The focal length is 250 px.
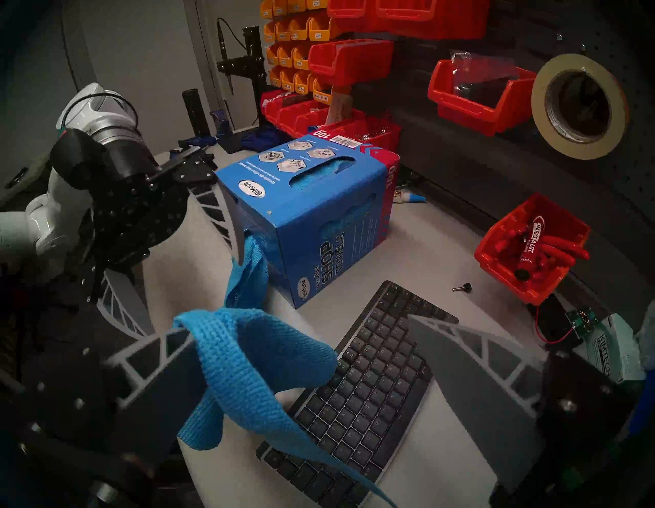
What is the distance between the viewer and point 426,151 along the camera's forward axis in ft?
1.66

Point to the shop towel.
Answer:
(248, 366)

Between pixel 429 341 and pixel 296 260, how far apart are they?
25.6 centimetres

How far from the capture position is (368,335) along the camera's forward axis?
345mm

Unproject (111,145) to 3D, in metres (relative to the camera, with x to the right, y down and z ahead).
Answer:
(-0.192, -0.097, 0.193)

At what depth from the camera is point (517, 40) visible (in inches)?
10.81

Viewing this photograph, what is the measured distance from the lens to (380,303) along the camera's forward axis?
38.0cm

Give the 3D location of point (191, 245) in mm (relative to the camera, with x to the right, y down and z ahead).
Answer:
(-288, -13, 527)

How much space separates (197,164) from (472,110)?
0.990 feet

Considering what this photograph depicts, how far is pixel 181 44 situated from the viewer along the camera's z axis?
1.67m

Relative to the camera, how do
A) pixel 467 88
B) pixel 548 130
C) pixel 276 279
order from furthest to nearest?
pixel 276 279, pixel 467 88, pixel 548 130

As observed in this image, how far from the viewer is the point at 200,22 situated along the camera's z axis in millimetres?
1644

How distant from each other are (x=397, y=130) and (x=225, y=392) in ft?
1.90

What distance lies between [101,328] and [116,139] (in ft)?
5.37

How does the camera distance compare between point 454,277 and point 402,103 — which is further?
point 402,103

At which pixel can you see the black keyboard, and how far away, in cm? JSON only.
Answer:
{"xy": [371, 371], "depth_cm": 31.1}

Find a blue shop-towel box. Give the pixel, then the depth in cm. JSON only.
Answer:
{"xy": [318, 199], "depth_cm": 31.1}

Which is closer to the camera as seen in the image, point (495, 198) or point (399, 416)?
point (399, 416)

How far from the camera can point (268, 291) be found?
434 millimetres

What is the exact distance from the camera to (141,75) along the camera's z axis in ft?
5.34
